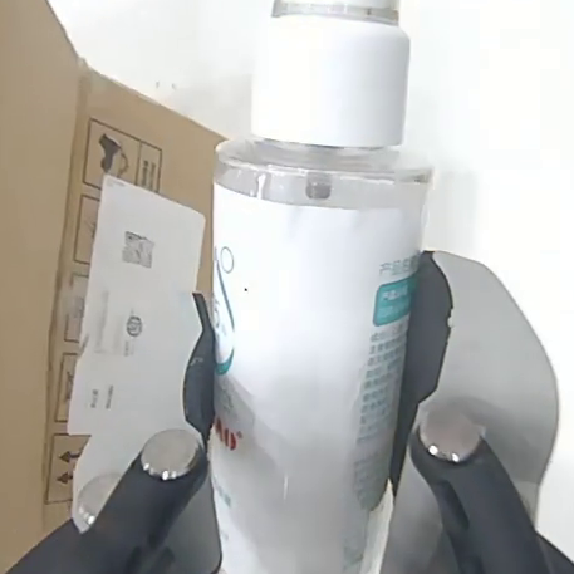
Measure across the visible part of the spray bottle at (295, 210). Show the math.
True size ~ 3.6 cm
Opposite edges: (214, 200), (422, 226)
Size in the image = sqrt((422 - 214)**2 + (226 - 200)**2) = 210 px
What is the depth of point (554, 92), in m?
0.32
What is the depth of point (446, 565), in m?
0.08
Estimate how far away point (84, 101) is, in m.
0.27
